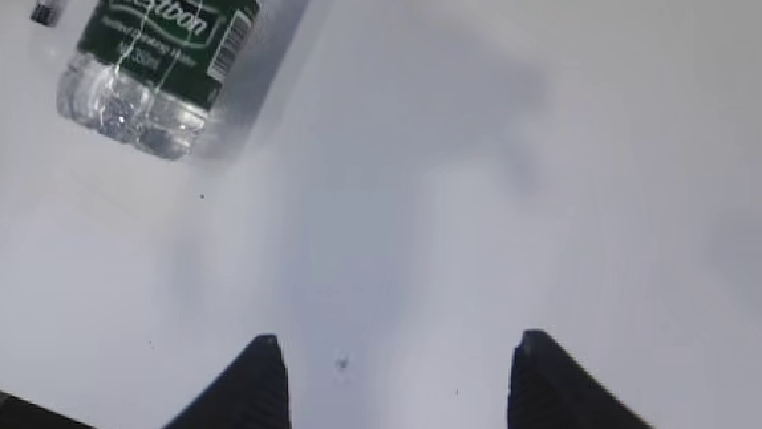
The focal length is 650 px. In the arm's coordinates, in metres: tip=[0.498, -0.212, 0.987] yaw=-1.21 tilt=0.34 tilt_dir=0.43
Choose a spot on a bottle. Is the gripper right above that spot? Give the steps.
Bottle: at (165, 29)
Spot straight below the gripper: (395, 231)
Error right in the picture ≈ -0.093 m
Error up in the picture ≈ 0.088 m
Picture right, in the arm's axes = (cos(yaw), sin(yaw)) = (cos(-1.21), sin(-1.21)) = (0.353, -0.936)
Picture up, in the arm's axes = (-sin(yaw), cos(yaw)) = (0.936, 0.353)
Move = error right × picture right + error up × picture up = -0.093 × (0.353, -0.936) + 0.088 × (0.936, 0.353) = (0.050, 0.118) m
New position = tip + move = (0.498, -0.212) + (0.050, 0.118) = (0.548, -0.094) m
Length of the move = √(0.050² + 0.118²) = 0.128 m
Lined up (within 0.02 m)? 0.128 ≥ 0.02, so no
